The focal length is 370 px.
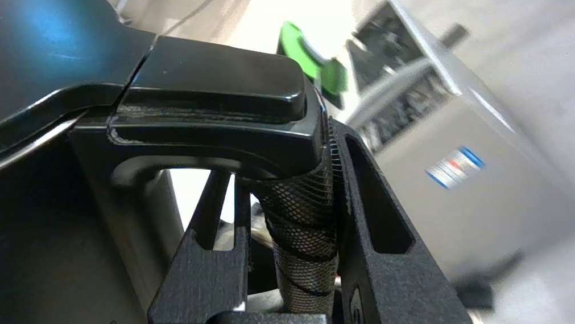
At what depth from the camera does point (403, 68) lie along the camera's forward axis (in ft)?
2.03

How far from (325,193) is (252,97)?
0.104 ft

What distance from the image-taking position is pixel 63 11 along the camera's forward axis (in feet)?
0.30

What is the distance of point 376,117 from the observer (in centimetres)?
62.3

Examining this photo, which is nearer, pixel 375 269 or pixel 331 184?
pixel 375 269

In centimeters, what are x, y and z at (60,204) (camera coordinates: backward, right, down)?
(-7.7, -5.0, 0.9)

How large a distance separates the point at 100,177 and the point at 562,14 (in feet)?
3.86

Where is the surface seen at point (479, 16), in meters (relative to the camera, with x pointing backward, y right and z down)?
(-1.213, 0.623, -0.475)

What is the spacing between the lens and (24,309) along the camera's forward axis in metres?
0.08

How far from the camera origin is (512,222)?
24.46 inches

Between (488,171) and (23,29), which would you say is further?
(488,171)

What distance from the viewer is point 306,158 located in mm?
84

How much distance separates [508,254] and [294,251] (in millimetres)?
698

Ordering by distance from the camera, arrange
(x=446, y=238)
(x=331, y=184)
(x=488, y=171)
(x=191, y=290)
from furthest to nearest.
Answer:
1. (x=446, y=238)
2. (x=488, y=171)
3. (x=331, y=184)
4. (x=191, y=290)

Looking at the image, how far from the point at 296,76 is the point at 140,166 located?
43 millimetres

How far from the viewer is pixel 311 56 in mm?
1096

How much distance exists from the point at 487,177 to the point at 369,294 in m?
0.56

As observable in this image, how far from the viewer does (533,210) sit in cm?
60.2

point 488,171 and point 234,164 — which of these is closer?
point 234,164

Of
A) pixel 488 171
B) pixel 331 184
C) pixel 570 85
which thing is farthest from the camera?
pixel 570 85

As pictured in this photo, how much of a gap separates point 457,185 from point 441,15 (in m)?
1.07

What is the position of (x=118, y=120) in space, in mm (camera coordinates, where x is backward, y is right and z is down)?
(-74, -36, -9)

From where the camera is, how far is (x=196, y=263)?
0.248ft
